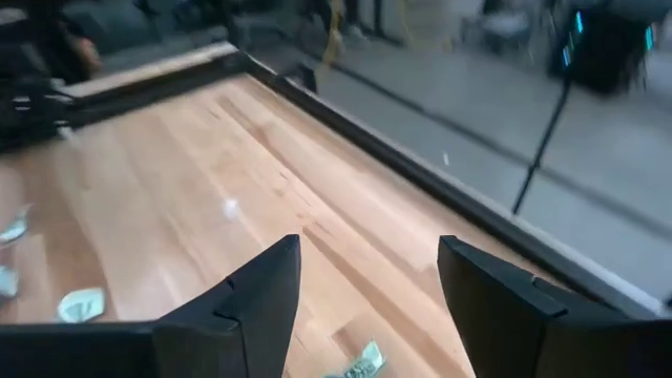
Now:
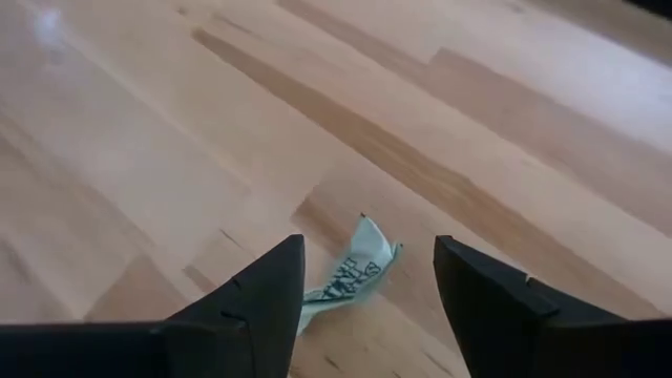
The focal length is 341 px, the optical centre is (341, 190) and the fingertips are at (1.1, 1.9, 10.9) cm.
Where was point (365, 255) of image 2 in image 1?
[368, 361]
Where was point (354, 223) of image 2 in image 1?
[365, 343]
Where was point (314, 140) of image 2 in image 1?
[353, 297]
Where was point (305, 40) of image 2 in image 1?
[358, 245]
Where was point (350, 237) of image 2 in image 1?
[361, 350]
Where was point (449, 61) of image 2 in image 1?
[431, 273]
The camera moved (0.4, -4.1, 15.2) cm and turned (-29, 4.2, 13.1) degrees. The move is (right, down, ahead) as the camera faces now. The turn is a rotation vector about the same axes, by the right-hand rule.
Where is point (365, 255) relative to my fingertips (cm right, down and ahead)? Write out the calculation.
Same point in image 1: (368, 361)
Lens distortion: small
Without the rotation = (368, 361) rotated by (29, -4.2, -13.1) degrees = (356, 170)
Parallax in y = 170 - 255 = -85 px
Pixels from centre = 170 - 190 = -20 px
Depth = (focal length * move down - pixels from centre * move ahead) / parallax = (341 * (-4.1) - (-20) * 15.2) / (-85) = (-1398.1 - (-304)) / (-85) = -1094.1 / (-85) = 12.9 cm
Right of the camera = (x - centre x) * depth / focal length = (365 - 341) * 12.9 / 341 = 0.9 cm
Down from the camera = (y - centre y) * depth / focal length = (255 - 190) * 12.9 / 341 = 2.5 cm
Offset = (right, down, depth) - fingertips = (0.9, 2.5, 12.9) - (1.1, 1.9, 10.9) = (-0.2, 0.6, 2.0) cm
Would closing now pinch that exact spot? no
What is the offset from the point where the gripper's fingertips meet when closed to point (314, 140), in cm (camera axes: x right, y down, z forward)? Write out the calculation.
Same point in image 1: (353, 297)
Lens distortion: small
Without the rotation = (353, 297) rotated by (29, -4.2, -13.1) degrees = (331, 119)
Parallax in y = 119 - 140 = -21 px
Pixels from centre = 119 - 190 = -71 px
Depth = (focal length * move down - pixels from centre * move ahead) / parallax = (341 * (-4.1) - (-71) * 15.2) / (-21) = (-1398.1 - (-1079.2)) / (-21) = -318.9 / (-21) = 15.2 cm
Right of the camera = (x - centre x) * depth / focal length = (314 - 341) * 15.2 / 341 = -1.2 cm
Down from the camera = (y - centre y) * depth / focal length = (140 - 190) * 15.2 / 341 = -2.2 cm
Offset = (right, down, depth) - fingertips = (-1.2, -2.2, 15.2) - (1.1, 1.9, 10.9) = (-2.3, -4.1, 4.3) cm
Would closing now pinch that exact spot? no
